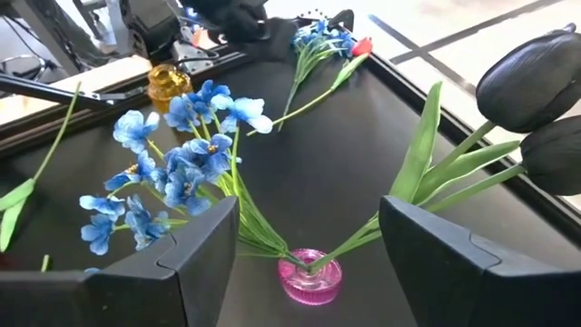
**In the direction the gripper is pointing, how far off is the vase at [309, 278]?
1) 28.9 cm 2) 15.1 cm 3) 4.1 cm 4) 7.9 cm**
2

**In the wrist-mounted camera's picture, how far above or below the tool's aim does the vase at [309, 278] appear?
1) up by 16.8 cm 2) down by 16.8 cm**
2

